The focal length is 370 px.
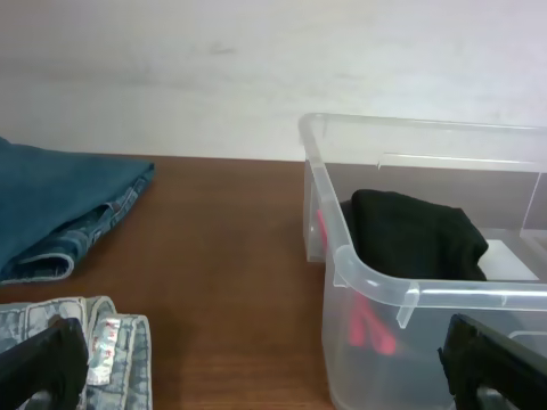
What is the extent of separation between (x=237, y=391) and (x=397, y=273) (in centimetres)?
15.5

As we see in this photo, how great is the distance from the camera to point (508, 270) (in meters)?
0.401

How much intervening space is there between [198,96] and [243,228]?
0.791 ft

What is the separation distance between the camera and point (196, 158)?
61.0cm

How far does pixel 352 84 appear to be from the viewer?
57.3 centimetres

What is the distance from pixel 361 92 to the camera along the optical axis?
58.0 centimetres

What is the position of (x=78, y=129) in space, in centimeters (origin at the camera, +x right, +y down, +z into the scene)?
(-30.8, -11.9, 57.6)

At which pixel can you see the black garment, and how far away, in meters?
(417, 232), 0.354 meters

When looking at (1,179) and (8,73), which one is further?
(8,73)

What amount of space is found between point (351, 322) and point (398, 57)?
483 mm

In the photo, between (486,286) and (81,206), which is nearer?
(486,286)

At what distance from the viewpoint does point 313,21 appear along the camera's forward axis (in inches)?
20.63

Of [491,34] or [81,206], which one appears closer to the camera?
[81,206]

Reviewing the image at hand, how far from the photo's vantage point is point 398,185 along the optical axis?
0.424 meters

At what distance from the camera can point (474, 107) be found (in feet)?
1.976

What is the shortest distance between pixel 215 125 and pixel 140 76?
0.131 m

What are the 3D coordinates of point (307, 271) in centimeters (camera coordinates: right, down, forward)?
(3.5, 6.9, 38.5)

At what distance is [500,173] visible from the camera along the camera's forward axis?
0.420 metres
